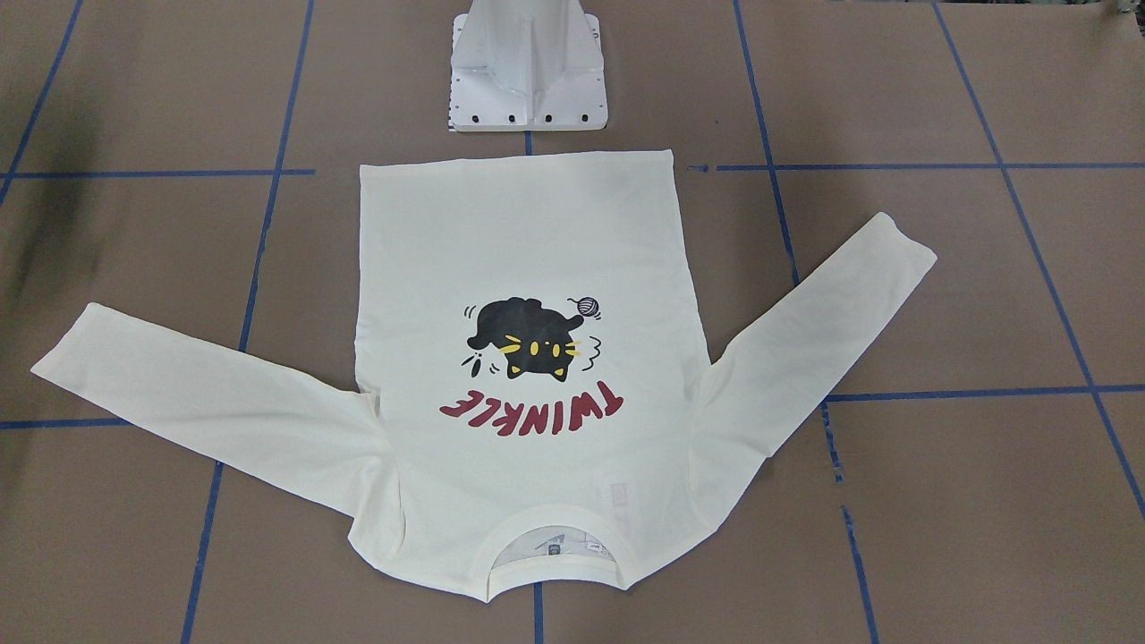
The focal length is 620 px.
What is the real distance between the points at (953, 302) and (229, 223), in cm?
109.7
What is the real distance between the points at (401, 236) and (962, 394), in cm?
84.4
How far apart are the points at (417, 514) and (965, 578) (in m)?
0.687
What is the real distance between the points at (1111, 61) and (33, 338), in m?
1.869
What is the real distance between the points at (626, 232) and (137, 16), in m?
0.958
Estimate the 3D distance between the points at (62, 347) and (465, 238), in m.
0.561
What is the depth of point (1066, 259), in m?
0.975
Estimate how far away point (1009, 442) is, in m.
0.844
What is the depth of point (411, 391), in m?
0.835
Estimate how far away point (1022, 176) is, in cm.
104.5
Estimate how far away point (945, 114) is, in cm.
109.1
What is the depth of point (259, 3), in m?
1.122
